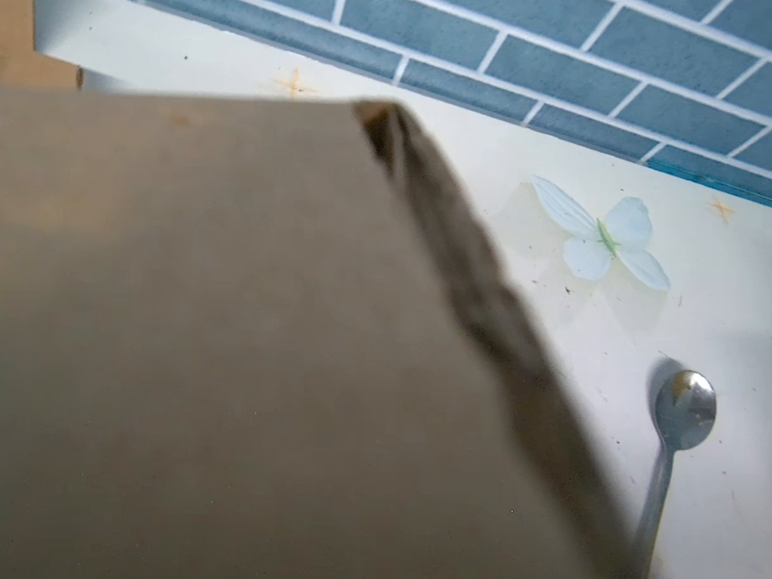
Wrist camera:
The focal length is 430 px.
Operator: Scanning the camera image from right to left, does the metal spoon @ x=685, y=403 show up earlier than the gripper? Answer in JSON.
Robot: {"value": "yes"}
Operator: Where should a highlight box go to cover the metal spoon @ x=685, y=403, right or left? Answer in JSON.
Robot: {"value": "right"}
